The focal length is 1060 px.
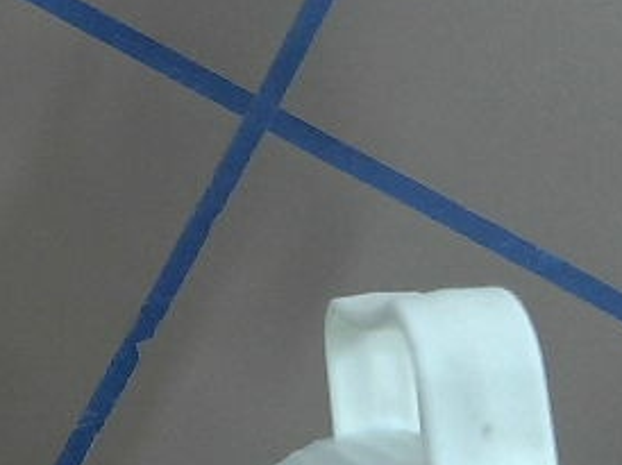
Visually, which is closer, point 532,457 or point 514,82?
point 532,457

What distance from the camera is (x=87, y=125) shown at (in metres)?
0.402

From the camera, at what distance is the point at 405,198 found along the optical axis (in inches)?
16.51

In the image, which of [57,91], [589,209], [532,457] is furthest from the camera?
[589,209]

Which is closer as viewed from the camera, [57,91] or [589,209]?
[57,91]

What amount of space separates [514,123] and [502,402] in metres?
0.254

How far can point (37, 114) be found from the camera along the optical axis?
0.399 m

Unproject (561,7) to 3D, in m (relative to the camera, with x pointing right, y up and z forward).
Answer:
(0.095, 0.086, 0.421)

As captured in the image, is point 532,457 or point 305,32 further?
point 305,32

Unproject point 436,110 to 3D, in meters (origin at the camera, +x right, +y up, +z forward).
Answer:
(0.048, 0.047, 0.418)

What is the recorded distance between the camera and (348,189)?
41.6cm

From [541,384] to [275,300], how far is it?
23.7cm

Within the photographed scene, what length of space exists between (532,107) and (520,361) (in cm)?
25.3

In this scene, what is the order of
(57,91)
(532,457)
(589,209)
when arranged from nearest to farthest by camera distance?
(532,457) → (57,91) → (589,209)

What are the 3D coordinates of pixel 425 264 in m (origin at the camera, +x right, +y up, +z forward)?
(0.044, -0.013, 0.422)

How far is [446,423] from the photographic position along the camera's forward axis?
181 millimetres

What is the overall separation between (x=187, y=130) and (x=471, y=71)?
0.111 meters

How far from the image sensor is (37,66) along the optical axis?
0.398 m

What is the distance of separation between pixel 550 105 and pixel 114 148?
0.169 metres

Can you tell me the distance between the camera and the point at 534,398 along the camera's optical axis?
0.603 ft

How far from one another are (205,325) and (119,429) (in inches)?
2.13

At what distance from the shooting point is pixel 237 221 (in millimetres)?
412

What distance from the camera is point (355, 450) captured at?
21.9 centimetres
